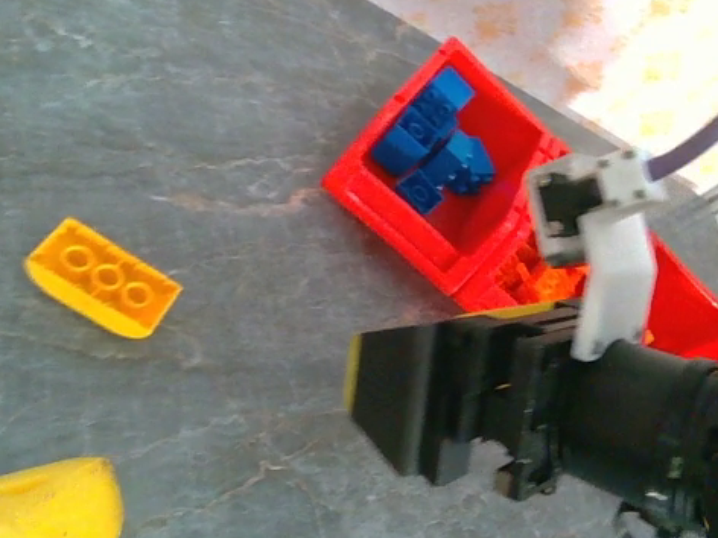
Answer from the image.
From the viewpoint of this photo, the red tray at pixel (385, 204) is 402 millimeters away.
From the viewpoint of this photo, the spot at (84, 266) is 296 millimeters away.
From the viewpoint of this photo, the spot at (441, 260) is 410 millimeters away.
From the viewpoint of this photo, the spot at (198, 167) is 385 millimeters away.
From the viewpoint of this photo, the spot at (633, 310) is 226 millimeters away.
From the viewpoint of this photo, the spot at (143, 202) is 353 millimeters away.
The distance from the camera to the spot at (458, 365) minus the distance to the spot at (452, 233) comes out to -270 millimeters.
